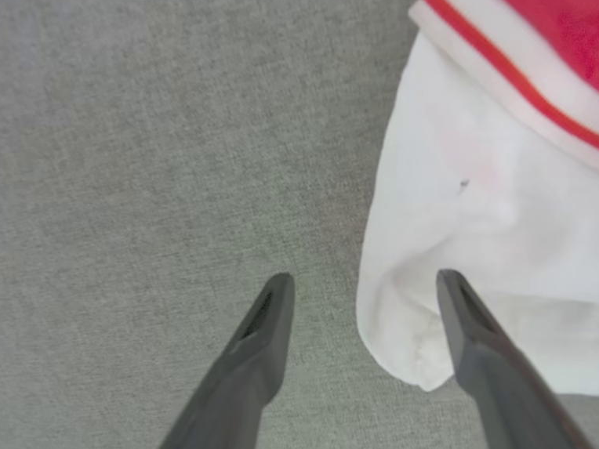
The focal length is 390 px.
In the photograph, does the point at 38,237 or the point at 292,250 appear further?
the point at 38,237

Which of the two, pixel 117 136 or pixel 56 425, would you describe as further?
pixel 56 425

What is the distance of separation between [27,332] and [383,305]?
0.563 ft

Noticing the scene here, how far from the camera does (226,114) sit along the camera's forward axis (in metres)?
0.142

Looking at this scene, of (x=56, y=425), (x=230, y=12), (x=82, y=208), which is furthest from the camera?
(x=56, y=425)

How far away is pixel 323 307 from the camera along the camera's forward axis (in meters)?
0.148

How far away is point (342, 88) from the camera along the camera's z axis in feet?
0.421

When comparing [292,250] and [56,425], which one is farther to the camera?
[56,425]

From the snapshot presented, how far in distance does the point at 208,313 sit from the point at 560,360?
0.435 ft

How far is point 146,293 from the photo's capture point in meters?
0.174

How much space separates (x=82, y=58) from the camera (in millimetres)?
149

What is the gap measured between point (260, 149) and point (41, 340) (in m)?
0.144

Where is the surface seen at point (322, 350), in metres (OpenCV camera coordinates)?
(0.009, 0.050, 0.152)

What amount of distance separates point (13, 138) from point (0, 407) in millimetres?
146

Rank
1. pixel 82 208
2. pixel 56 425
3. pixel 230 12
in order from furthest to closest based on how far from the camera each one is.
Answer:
pixel 56 425 > pixel 82 208 > pixel 230 12

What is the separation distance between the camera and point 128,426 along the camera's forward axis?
0.197 m

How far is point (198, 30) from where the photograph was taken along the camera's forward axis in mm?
135

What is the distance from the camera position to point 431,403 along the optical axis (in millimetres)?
144

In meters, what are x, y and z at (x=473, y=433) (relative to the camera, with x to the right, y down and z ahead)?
(0.067, 0.082, 0.141)

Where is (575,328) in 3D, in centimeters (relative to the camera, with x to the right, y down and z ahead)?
(8.9, 3.4, 11.2)

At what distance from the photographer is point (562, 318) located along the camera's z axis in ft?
0.376

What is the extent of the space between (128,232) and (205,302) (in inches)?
1.65

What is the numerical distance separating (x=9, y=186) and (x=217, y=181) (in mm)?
89
